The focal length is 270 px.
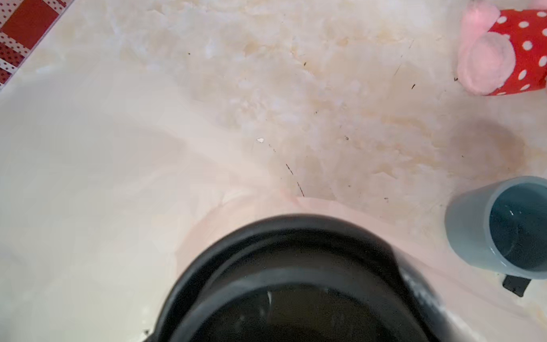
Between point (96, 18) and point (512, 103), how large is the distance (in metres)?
0.52

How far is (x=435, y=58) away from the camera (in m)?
0.31

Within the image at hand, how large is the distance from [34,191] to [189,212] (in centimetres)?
19.9

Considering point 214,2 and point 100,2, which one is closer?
point 214,2

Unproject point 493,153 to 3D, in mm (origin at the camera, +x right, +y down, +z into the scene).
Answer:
(240, -18, 276)

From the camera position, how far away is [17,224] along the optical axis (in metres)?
0.35

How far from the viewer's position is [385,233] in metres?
0.28

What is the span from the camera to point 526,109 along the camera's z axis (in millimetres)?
280

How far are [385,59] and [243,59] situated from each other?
0.17 meters

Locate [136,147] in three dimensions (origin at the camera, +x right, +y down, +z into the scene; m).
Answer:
(-0.163, -0.025, 0.344)

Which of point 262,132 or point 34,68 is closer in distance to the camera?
point 262,132

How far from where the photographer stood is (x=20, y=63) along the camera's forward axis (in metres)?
0.45

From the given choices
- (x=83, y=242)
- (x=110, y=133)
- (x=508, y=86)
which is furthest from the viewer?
(x=110, y=133)

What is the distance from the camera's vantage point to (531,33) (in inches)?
9.16

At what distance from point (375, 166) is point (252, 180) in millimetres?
138

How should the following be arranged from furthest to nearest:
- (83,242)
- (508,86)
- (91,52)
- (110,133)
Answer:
(91,52), (110,133), (83,242), (508,86)

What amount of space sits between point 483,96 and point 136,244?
424mm

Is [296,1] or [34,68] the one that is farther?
[34,68]

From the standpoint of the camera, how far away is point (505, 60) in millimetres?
222

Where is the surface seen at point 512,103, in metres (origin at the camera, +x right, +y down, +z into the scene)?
(0.266, -0.069, 0.283)

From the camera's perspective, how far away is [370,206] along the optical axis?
0.935 ft

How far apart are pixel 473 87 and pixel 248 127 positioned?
23.9cm

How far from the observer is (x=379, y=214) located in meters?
0.28
